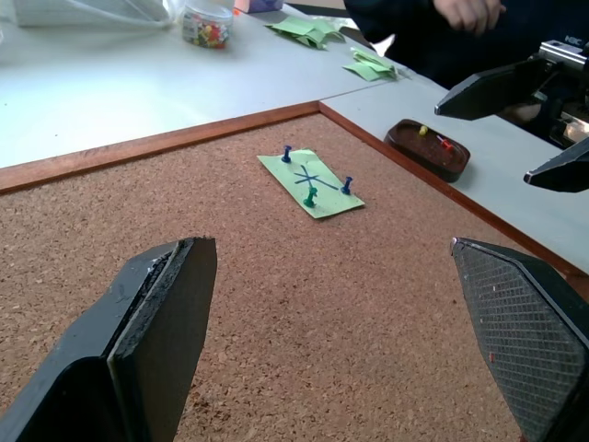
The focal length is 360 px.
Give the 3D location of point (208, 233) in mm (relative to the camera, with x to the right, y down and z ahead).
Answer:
(-50, 5, 211)

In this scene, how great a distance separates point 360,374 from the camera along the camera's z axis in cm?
17.2

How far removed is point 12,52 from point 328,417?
387 mm

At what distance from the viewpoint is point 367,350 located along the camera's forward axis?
7.21 inches

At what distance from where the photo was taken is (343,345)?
18.1cm

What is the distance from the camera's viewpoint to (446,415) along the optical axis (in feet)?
0.553

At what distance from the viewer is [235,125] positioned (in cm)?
30.8

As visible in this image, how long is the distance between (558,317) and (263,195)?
0.667 ft

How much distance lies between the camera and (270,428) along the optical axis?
0.467ft

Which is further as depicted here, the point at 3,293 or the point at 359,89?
the point at 359,89

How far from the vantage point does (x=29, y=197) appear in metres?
0.193

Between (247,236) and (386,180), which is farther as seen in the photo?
(386,180)

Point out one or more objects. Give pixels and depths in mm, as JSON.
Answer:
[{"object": "tray", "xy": [428, 147], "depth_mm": 401}]

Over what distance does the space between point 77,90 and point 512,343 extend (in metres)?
0.348

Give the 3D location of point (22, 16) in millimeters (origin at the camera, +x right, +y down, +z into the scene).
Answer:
(-268, -206, 350)

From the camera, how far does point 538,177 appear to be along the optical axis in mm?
209

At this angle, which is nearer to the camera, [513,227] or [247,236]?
[247,236]

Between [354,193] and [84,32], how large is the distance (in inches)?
13.65
